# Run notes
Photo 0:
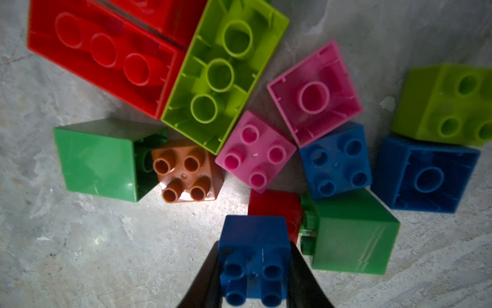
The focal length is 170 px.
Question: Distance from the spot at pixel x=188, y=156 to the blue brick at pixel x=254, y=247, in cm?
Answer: 5.2 cm

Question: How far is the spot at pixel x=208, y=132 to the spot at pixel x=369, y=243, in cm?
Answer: 9.9 cm

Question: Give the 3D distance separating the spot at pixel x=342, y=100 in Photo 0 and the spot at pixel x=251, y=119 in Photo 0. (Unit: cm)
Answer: 4.6 cm

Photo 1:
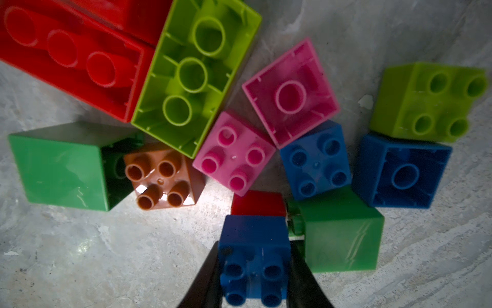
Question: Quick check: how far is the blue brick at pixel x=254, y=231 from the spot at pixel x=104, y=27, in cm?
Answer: 10.0 cm

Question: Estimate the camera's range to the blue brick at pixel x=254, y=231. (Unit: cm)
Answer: 8.2 cm

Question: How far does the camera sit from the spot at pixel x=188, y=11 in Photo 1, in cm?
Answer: 7.5 cm

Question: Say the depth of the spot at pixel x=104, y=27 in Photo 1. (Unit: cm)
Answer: 6.7 cm

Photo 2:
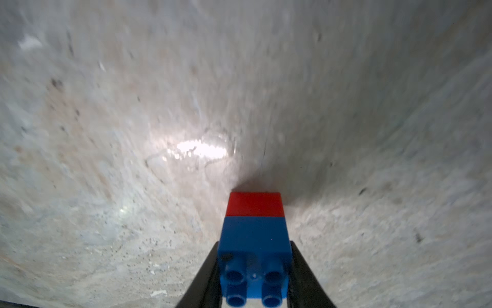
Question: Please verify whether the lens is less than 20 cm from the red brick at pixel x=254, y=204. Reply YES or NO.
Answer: YES

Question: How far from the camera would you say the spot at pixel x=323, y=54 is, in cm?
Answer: 7.6 cm

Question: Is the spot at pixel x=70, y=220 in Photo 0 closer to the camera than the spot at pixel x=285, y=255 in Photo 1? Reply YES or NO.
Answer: NO

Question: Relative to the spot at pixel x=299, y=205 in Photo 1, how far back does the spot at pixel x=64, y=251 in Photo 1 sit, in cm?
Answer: 3.5 cm

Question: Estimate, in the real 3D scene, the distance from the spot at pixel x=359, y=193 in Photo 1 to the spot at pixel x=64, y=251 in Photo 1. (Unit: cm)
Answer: 21.3 cm

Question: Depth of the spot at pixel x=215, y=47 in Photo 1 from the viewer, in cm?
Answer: 8.1 cm

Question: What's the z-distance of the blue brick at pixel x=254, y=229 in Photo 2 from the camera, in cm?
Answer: 8.2 cm

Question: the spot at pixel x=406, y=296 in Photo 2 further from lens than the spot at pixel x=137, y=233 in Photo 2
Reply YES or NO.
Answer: YES

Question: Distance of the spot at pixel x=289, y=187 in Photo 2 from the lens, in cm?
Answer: 10.9 cm

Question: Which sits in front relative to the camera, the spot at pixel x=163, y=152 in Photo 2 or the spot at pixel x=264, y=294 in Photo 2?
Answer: the spot at pixel x=264, y=294 in Photo 2

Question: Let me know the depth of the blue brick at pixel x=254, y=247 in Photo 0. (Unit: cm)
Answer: 7.6 cm

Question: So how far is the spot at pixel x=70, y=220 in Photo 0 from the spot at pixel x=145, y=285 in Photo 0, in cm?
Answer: 7.9 cm

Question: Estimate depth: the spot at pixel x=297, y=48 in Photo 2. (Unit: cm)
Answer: 7.6 cm

